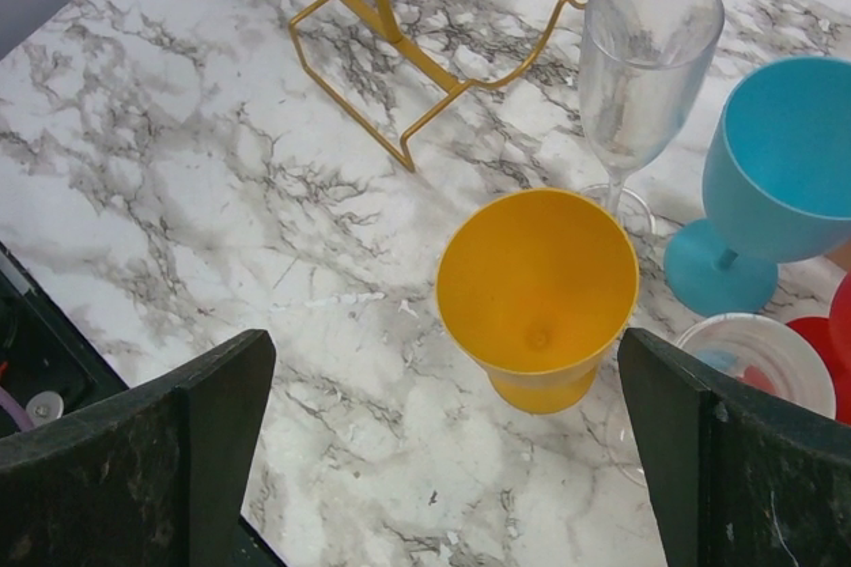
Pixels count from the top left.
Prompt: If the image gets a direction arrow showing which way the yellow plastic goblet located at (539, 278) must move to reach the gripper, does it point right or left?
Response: Left.

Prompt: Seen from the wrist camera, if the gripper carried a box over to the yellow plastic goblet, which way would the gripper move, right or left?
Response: Right.

